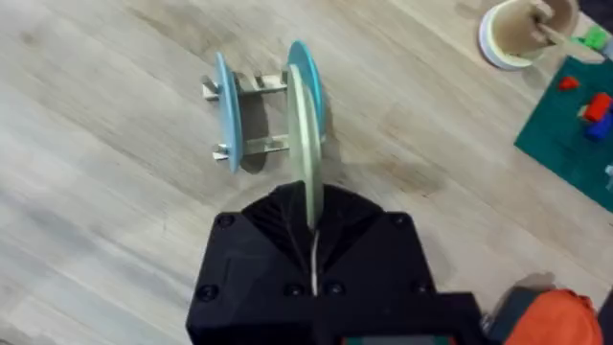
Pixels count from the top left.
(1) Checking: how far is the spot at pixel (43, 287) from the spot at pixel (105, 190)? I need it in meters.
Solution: 0.125 m
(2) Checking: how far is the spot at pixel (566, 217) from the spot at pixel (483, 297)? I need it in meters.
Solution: 0.148 m
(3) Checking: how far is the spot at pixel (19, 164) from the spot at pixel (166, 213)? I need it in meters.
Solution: 0.163 m
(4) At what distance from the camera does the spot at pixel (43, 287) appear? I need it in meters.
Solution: 0.385 m
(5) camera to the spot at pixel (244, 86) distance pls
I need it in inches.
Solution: 15.3 in
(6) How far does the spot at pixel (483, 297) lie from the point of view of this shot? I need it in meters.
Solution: 0.436 m
